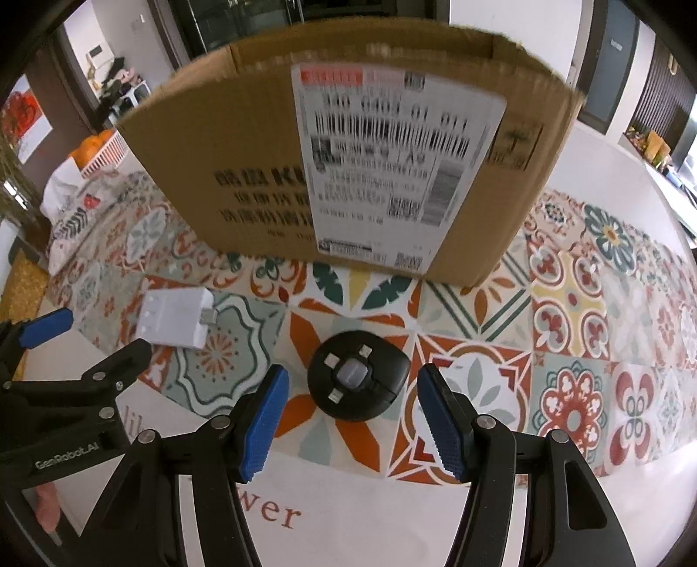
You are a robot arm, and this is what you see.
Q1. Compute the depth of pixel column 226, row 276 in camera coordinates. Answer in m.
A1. About 0.210 m

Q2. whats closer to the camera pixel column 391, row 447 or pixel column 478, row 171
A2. Pixel column 478, row 171

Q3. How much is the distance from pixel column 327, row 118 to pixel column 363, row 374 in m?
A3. About 0.124 m

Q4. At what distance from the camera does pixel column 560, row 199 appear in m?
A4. About 0.217 m

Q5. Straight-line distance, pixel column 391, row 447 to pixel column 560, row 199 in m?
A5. About 0.299 m

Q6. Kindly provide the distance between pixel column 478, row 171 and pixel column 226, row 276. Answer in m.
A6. About 0.200 m

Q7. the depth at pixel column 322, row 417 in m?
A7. About 0.159 m

